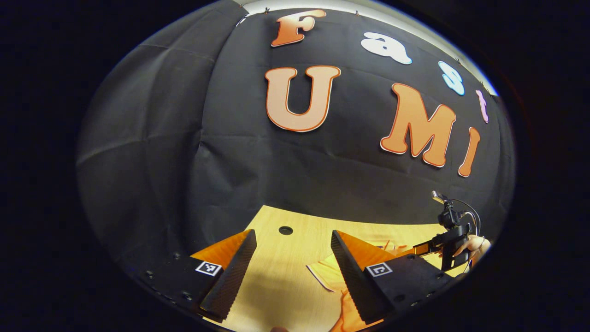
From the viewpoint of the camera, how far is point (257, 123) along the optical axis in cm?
57.5

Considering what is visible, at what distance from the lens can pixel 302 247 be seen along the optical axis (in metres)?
0.44

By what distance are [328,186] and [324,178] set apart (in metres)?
0.04

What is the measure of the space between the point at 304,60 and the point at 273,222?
76.7 centimetres

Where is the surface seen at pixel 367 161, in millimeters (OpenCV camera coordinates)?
(272, -35, 514)

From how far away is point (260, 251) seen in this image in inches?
15.66

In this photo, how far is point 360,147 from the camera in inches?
19.90

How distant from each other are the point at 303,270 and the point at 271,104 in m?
0.69

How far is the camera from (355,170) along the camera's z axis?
537 mm

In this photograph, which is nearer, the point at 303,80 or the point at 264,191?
the point at 303,80

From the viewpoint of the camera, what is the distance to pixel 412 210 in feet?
1.67

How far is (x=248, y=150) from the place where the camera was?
601 millimetres

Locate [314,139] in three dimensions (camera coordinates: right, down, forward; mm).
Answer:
(70, -132, 545)

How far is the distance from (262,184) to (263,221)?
195 mm

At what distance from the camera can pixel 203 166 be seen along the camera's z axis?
56.9cm

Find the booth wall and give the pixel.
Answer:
[152, 152]

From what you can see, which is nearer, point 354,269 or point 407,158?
point 354,269

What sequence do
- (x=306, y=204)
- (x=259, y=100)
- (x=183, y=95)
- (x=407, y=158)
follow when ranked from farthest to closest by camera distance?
(x=306, y=204)
(x=259, y=100)
(x=407, y=158)
(x=183, y=95)
